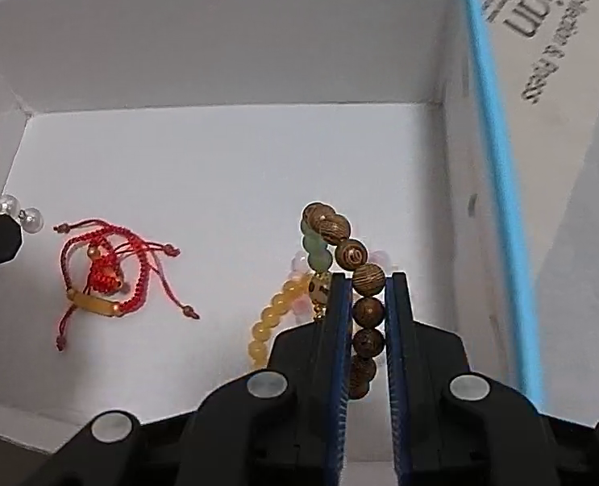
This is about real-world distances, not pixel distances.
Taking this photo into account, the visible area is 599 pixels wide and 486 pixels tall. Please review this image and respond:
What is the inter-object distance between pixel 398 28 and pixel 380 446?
0.225m

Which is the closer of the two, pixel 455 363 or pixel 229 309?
pixel 455 363

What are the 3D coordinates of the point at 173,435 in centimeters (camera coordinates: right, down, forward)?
(-2.1, 3.2, 7.6)

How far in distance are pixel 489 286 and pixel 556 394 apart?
0.357 feet

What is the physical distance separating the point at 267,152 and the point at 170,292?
10.6 cm

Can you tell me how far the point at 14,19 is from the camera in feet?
0.859

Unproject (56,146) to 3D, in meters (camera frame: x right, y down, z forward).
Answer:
(-0.186, -0.066, 0.340)

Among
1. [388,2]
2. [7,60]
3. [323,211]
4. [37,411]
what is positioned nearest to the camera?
[323,211]

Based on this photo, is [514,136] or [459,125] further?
[514,136]

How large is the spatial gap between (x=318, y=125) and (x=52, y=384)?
0.783ft

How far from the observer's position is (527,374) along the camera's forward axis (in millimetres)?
134

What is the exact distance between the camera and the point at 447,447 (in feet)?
0.224

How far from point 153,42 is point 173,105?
0.061 m

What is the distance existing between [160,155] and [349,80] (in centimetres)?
13.5

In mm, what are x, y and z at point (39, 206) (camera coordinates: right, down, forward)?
(-188, -19, 322)

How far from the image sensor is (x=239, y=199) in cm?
30.1

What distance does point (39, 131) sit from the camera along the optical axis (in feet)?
1.145

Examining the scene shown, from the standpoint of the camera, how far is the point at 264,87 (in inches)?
12.27

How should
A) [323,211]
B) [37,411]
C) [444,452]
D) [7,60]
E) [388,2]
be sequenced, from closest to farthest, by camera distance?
[444,452], [323,211], [388,2], [37,411], [7,60]

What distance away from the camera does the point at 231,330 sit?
271 mm

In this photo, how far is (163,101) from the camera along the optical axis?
0.332 meters

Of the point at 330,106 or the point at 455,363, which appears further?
the point at 330,106

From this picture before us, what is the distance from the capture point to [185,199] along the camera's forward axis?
0.307m
